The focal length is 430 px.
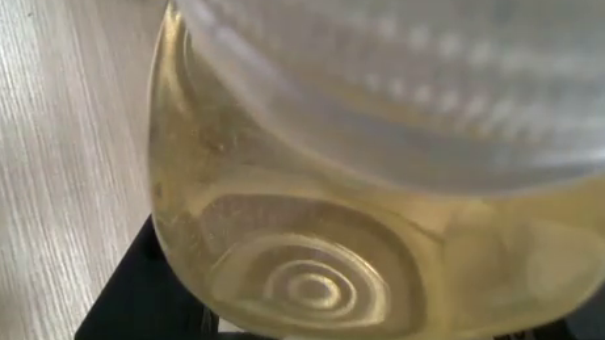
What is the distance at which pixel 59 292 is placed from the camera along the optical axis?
300 mm

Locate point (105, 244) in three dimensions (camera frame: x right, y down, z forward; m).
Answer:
(-0.152, 0.057, 0.331)

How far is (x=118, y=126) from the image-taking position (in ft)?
1.188

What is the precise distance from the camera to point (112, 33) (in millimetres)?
381

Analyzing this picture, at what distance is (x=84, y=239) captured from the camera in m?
0.320

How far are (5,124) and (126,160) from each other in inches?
3.58

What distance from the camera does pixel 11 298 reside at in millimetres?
279

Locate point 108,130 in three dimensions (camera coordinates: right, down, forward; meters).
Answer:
(-0.162, -0.033, 0.355)

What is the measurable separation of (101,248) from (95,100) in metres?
0.122

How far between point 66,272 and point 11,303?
0.037 m

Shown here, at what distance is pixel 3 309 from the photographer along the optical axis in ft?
0.903

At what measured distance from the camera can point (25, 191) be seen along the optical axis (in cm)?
29.9

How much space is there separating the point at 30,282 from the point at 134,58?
0.686ft

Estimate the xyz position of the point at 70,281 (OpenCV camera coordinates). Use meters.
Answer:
(-0.166, 0.079, 0.306)

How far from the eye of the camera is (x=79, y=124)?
1.109 feet

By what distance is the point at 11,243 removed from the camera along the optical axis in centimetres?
28.5
